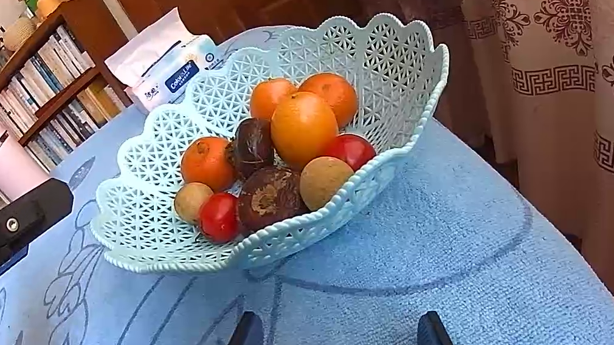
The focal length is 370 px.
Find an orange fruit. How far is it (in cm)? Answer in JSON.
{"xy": [302, 126], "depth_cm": 18.6}
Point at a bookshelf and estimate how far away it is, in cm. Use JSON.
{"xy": [86, 17], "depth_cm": 88.1}
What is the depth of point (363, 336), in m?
0.133
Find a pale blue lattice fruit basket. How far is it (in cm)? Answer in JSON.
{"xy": [393, 63], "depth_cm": 21.2}
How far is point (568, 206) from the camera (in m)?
0.690
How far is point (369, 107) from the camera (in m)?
0.228
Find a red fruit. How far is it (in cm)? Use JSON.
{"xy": [217, 214], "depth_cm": 18.8}
